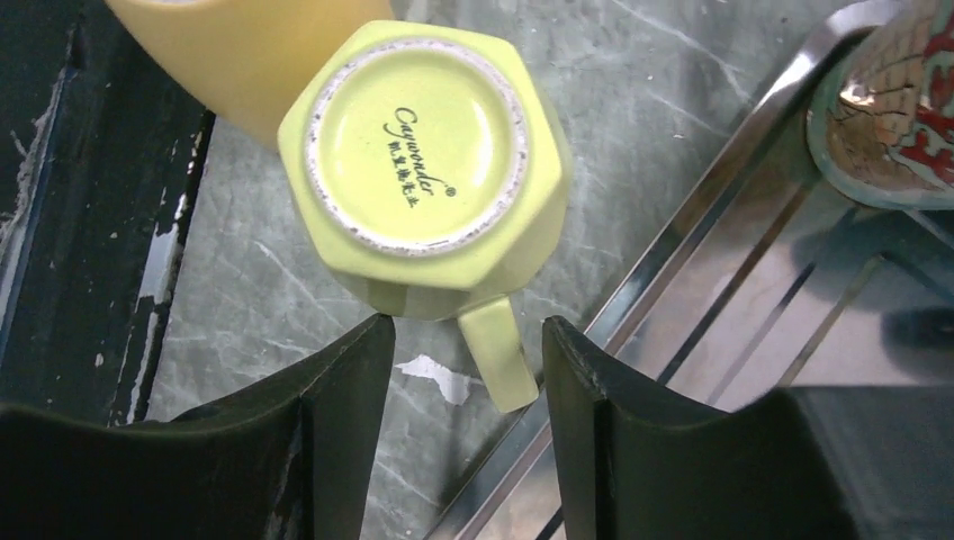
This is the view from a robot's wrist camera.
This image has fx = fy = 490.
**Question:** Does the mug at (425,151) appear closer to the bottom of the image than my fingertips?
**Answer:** no

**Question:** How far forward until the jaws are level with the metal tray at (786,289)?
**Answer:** 5.0 centimetres

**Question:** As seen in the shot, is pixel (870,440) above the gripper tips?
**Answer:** no

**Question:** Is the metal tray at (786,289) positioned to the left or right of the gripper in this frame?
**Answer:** right

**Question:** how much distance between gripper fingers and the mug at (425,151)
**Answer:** 6.3 centimetres

